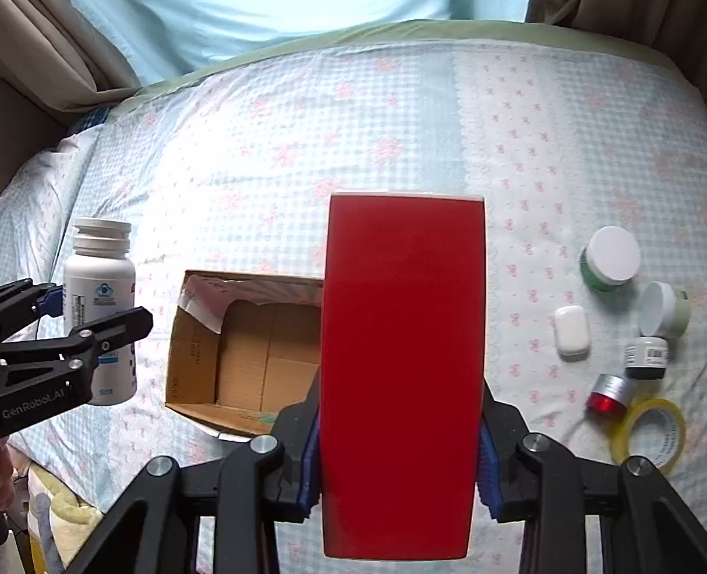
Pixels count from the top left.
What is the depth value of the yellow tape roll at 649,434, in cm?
29.4
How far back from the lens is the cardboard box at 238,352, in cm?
47.2
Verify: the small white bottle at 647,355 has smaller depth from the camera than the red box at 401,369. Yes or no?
no
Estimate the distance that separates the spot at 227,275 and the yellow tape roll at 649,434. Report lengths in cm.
54.8
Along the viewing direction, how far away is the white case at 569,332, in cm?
35.4
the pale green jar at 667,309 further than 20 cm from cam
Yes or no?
yes
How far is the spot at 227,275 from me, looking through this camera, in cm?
40.1
